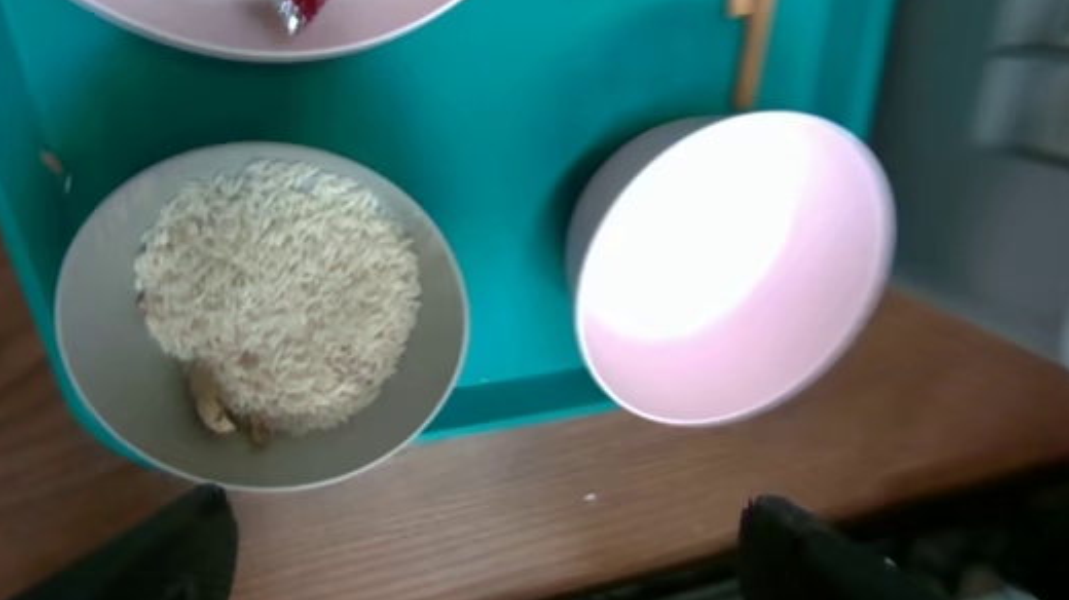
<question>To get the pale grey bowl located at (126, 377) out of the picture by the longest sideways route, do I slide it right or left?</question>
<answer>Right</answer>
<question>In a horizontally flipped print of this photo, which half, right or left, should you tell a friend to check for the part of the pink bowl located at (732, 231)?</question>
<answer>Left</answer>
